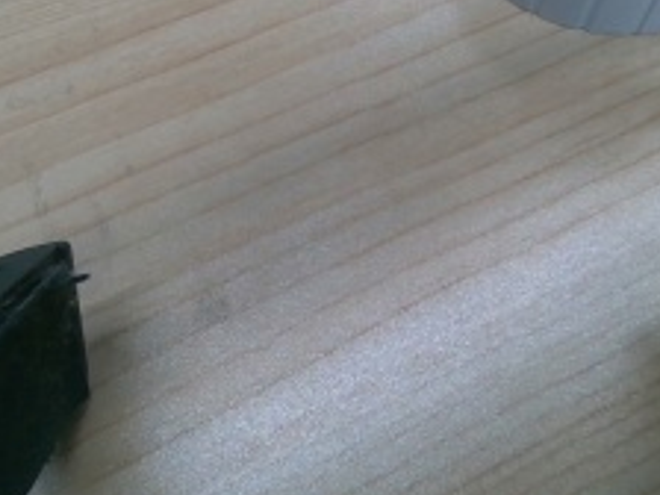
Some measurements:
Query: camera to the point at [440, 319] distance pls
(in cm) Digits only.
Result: 10.1
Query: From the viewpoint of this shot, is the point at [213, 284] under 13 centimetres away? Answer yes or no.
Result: Yes
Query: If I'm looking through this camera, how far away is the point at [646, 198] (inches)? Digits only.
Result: 4.3
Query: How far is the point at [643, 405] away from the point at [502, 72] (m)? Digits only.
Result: 0.064
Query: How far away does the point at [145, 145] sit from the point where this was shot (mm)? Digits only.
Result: 115
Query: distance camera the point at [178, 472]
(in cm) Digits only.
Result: 9.1
